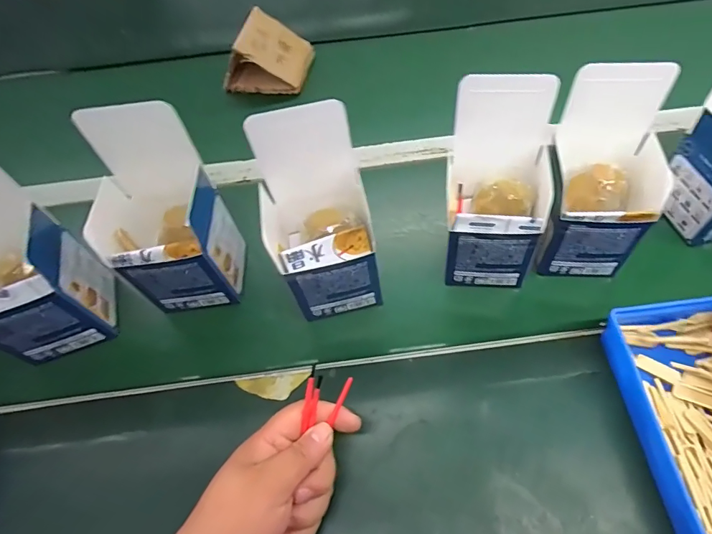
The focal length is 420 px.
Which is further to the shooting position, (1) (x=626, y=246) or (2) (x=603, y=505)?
(1) (x=626, y=246)

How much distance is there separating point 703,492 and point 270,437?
323 millimetres

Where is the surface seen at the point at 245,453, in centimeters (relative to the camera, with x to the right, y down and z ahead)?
(-7.7, 13.1, 30.8)

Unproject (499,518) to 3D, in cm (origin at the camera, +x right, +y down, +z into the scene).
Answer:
(11.1, 19.4, 31.9)

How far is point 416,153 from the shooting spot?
553mm

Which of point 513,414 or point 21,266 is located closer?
point 513,414

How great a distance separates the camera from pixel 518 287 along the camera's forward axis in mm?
426

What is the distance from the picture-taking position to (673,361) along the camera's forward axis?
0.35m

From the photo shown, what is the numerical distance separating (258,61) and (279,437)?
51.4 cm

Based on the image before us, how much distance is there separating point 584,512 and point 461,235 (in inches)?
9.54

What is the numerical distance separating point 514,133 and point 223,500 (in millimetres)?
365

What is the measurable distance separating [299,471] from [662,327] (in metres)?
0.34

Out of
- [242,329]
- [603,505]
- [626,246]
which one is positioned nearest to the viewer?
[603,505]

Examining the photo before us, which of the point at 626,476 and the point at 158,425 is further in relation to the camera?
the point at 158,425

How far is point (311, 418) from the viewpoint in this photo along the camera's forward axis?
32.9 cm

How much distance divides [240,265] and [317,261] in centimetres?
12.6

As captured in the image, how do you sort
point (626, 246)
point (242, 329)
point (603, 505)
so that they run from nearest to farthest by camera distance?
point (603, 505), point (626, 246), point (242, 329)

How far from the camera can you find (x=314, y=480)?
1.020 feet

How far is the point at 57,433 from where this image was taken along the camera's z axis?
1.307 ft

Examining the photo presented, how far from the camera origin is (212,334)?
466 mm

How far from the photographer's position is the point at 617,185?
0.37 m

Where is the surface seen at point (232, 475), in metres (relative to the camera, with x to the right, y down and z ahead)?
(-0.082, 0.141, 0.296)

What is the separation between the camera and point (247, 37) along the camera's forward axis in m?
0.62
